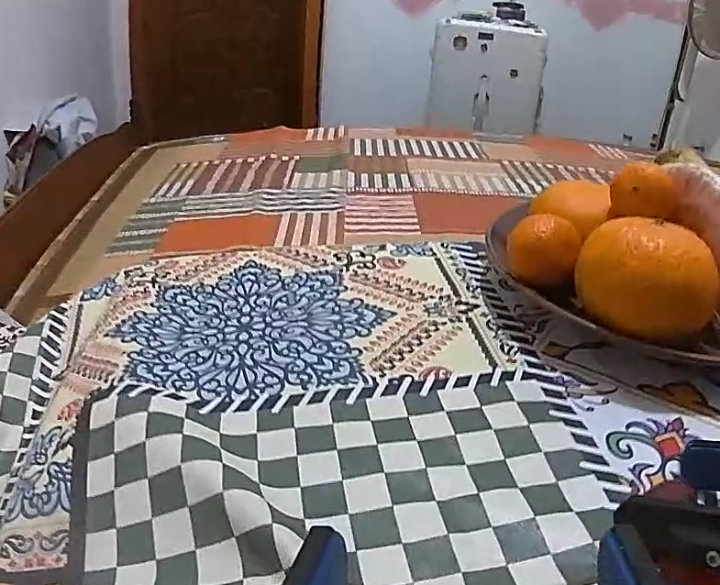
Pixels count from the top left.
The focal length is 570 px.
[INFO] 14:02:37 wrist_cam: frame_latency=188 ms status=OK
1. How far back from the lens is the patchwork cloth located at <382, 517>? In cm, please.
17.2 cm
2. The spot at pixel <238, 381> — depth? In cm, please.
24.0 cm
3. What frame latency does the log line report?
The log line reports a frame latency of 188 ms.
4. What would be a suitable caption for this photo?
A plate of orange fruit sits on a table covered with colourful patterned cloths.
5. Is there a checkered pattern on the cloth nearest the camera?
Yes, there is.
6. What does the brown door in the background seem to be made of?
The door seems to be made of wood.
